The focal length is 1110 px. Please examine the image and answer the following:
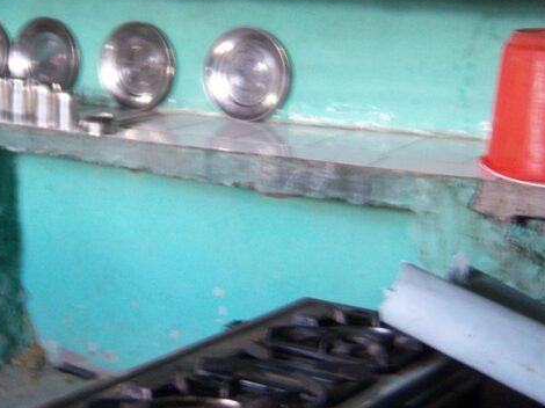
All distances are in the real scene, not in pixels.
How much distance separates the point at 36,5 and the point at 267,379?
258 centimetres

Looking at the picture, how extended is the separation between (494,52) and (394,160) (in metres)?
0.46

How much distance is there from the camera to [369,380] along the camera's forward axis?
5.65 feet

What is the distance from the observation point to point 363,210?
3.44 m

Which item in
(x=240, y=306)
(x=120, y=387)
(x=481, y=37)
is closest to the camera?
(x=120, y=387)

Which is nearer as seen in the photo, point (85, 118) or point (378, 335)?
point (378, 335)

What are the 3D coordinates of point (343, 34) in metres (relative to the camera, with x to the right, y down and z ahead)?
(0.22, -0.52, 3.37)

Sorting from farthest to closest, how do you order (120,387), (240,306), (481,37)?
(240,306), (481,37), (120,387)

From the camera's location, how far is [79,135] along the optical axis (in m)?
3.37

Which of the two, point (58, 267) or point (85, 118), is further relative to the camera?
point (58, 267)

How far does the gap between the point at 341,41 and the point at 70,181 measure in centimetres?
121

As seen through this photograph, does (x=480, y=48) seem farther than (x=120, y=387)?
Yes

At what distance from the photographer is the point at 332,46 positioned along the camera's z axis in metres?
3.40

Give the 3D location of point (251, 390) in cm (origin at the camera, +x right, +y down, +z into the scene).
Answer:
(-3, 28, 168)

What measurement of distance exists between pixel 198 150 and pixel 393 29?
2.26 ft

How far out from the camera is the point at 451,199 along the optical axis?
2.82 m

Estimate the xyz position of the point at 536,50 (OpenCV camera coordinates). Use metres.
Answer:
(0.60, -0.35, 2.58)

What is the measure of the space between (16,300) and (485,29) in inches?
82.5

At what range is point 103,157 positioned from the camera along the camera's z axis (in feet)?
11.0

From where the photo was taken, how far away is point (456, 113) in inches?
128

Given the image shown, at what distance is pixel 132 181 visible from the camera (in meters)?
3.85

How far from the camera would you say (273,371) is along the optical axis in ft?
5.73

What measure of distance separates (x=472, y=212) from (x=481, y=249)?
0.33 feet
